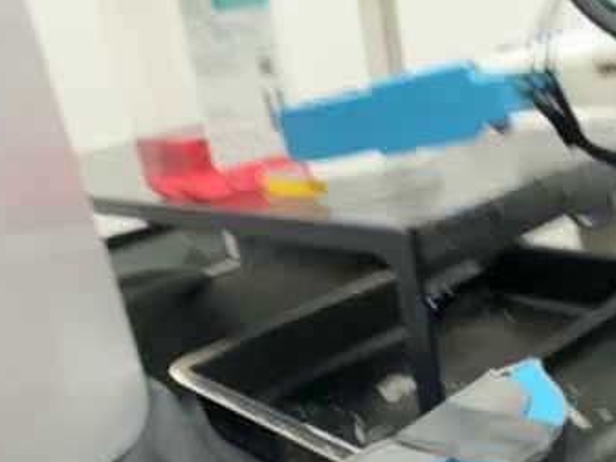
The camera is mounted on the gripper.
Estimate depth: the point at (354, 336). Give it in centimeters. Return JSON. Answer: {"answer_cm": 59.5}
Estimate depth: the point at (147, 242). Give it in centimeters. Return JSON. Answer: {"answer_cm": 100.2}
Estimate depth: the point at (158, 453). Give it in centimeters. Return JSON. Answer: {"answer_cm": 46.5}
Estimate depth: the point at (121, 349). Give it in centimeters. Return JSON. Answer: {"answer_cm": 50.4}
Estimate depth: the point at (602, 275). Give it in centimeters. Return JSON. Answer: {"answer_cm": 57.3}
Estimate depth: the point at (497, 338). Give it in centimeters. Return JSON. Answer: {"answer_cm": 57.7}
